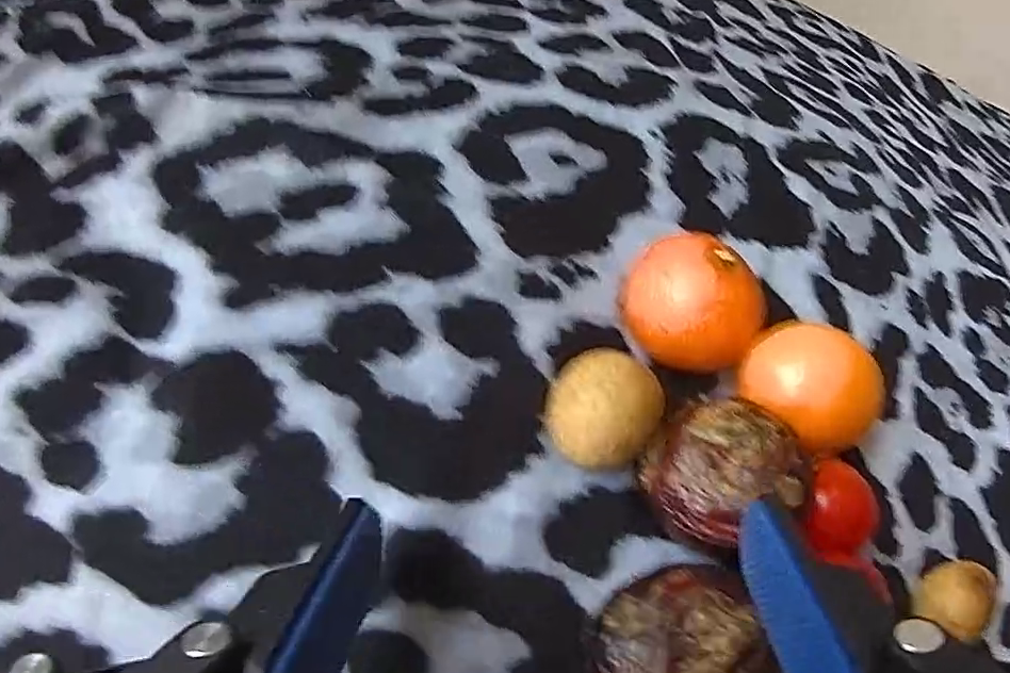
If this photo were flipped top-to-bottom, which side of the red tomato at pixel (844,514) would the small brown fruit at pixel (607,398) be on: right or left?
Left
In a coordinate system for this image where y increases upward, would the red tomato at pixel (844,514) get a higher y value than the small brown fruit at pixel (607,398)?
No
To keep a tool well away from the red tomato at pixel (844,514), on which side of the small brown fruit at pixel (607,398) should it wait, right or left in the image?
Left
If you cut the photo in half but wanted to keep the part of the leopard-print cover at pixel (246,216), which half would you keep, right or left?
Left
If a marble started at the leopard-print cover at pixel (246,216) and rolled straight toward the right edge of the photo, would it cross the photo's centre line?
Yes
